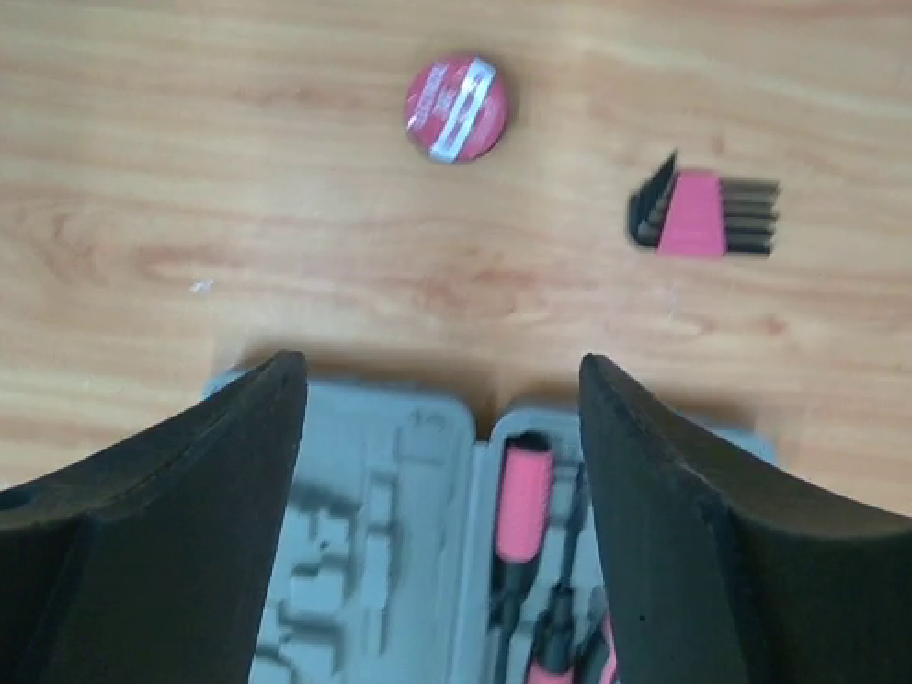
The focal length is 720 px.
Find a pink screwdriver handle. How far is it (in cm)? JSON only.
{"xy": [526, 480], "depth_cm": 31.5}
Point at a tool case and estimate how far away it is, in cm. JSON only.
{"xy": [376, 631], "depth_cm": 35.4}
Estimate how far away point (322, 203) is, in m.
0.32
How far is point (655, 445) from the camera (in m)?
0.10
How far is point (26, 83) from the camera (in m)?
0.31
